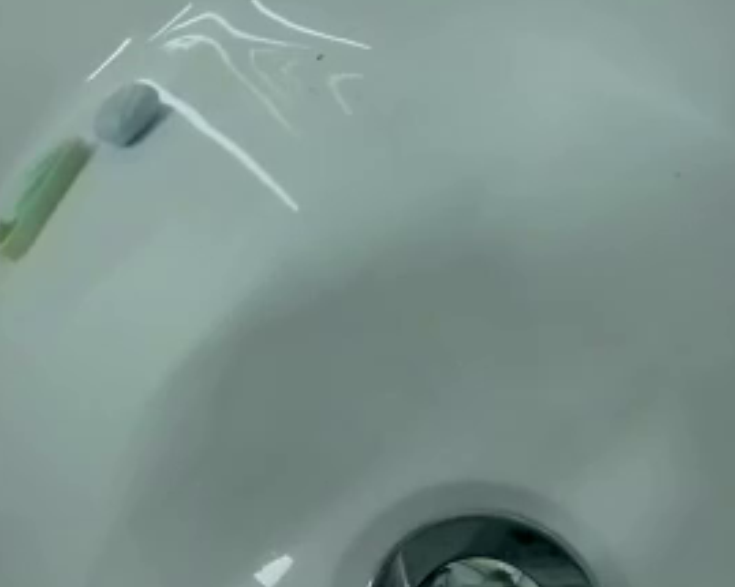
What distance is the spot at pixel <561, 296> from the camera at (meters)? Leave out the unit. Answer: 0.164
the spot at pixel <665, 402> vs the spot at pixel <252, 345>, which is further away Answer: spot at pixel <252, 345>
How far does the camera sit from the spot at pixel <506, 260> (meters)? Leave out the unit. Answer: 0.176
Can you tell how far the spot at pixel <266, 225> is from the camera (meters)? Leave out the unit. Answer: 0.215
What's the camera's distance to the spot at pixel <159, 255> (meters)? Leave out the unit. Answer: 0.230
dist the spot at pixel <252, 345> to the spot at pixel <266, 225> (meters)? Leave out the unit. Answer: 0.063
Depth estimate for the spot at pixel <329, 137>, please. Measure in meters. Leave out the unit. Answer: 0.231
